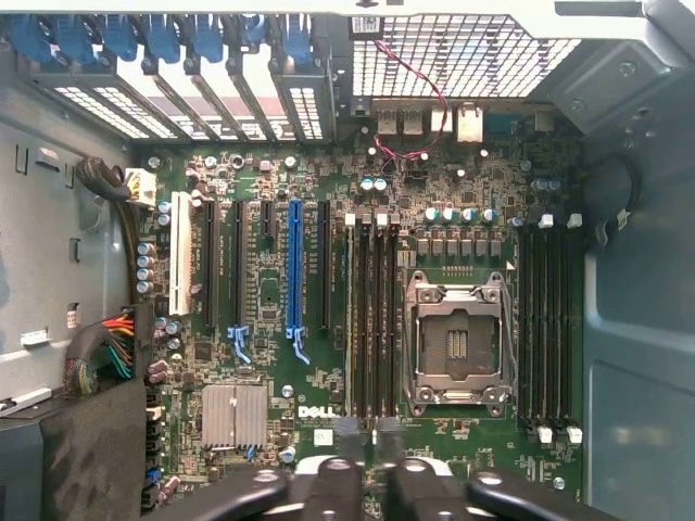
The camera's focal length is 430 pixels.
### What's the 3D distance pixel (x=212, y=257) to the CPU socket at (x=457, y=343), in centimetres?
They're about 18.6 centimetres apart.

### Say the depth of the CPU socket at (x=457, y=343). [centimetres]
It's roughly 30.5 centimetres from the lens.

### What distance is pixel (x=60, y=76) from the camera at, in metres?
I'd estimate 0.207 metres.

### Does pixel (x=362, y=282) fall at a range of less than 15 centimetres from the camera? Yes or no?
No.

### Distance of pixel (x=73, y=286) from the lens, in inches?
It's about 9.9 inches away.

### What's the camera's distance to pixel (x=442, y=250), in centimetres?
30.6 centimetres from the camera.

